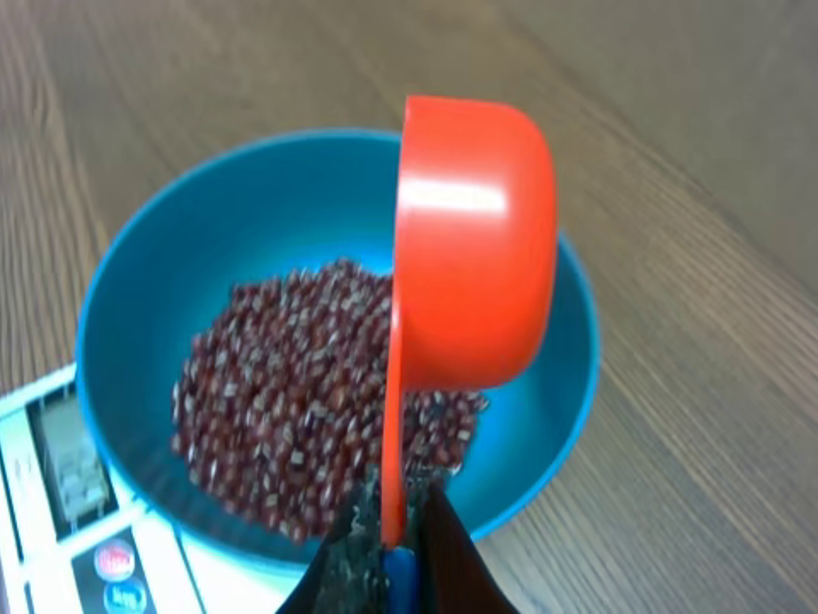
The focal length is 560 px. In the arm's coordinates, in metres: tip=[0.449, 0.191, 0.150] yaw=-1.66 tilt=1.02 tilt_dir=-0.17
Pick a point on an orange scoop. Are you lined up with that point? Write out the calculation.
Orange scoop: pixel (474, 241)
Where the gripper would land if lowered straight down: (360, 603)
Error right in the picture ~ 0.008 m
Error up in the picture ~ 0.039 m
Picture right, in the arm's axes = (cos(yaw), sin(yaw)) = (cos(-1.66), sin(-1.66)) = (-0.089, -0.996)
Picture up, in the arm's axes = (-sin(yaw), cos(yaw)) = (0.996, -0.089)
Move = error right * picture right + error up * picture up = 0.008 * (-0.089, -0.996) + 0.039 * (0.996, -0.089) = (0.038, -0.011) m
New position = tip + move = (0.449, 0.191) + (0.038, -0.011) = (0.487, 0.180) m
Distance to move = sqrt(0.038**2 + (-0.011)**2) = 0.040 m
Lined up (within 0.02 m)? 0.040 >= 0.02, so no
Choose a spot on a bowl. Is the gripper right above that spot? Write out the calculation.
Bowl: pixel (282, 207)
Where the gripper would land if lowered straight down: (360, 603)
Error right in the picture ~ -0.047 m
Error up in the picture ~ 0.145 m
Picture right, in the arm's axes = (cos(yaw), sin(yaw)) = (cos(-1.66), sin(-1.66)) = (-0.089, -0.996)
Picture up, in the arm's axes = (-sin(yaw), cos(yaw)) = (0.996, -0.089)
Move = error right * picture right + error up * picture up = -0.047 * (-0.089, -0.996) + 0.145 * (0.996, -0.089) = (0.149, 0.034) m
New position = tip + move = (0.449, 0.191) + (0.149, 0.034) = (0.598, 0.225) m
Distance to move = sqrt(0.149**2 + 0.034**2) = 0.153 m
Lined up (within 0.02 m)? 0.153 >= 0.02, so no
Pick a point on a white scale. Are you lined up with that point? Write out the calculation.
White scale: pixel (96, 556)
Where the gripper would land if lowered straight down: (360, 603)
Error right in the picture ~ -0.101 m
Error up in the picture ~ 0.012 m
Picture right, in the arm's axes = (cos(yaw), sin(yaw)) = (cos(-1.66), sin(-1.66)) = (-0.089, -0.996)
Picture up, in the arm's axes = (-sin(yaw), cos(yaw)) = (0.996, -0.089)
Move = error right * picture right + error up * picture up = -0.101 * (-0.089, -0.996) + 0.012 * (0.996, -0.089) = (0.021, 0.100) m
New position = tip + move = (0.449, 0.191) + (0.021, 0.100) = (0.470, 0.291) m
Distance to move = sqrt(0.021**2 + 0.100**2) = 0.102 m
Lined up (within 0.02 m)? 0.102 >= 0.02, so no
